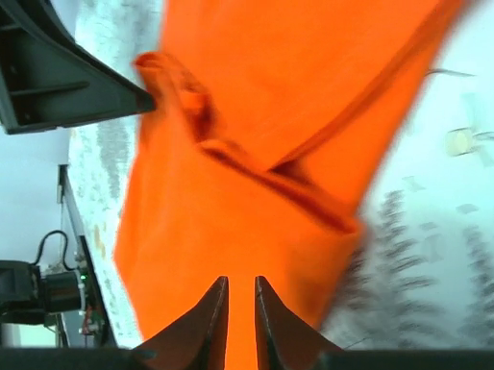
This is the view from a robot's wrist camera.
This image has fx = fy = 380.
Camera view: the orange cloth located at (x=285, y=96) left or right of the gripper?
right
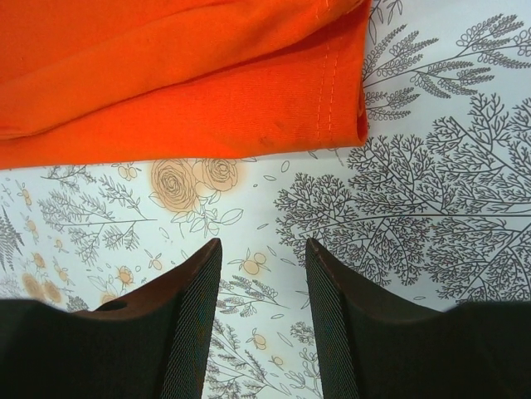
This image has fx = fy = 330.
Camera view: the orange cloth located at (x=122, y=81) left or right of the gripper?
left
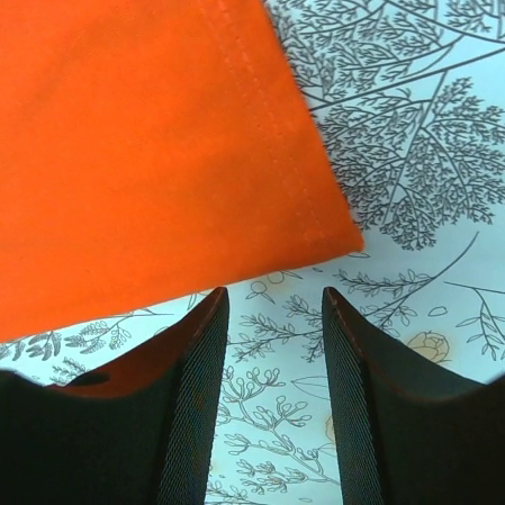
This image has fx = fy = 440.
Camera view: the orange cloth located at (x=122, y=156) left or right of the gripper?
left
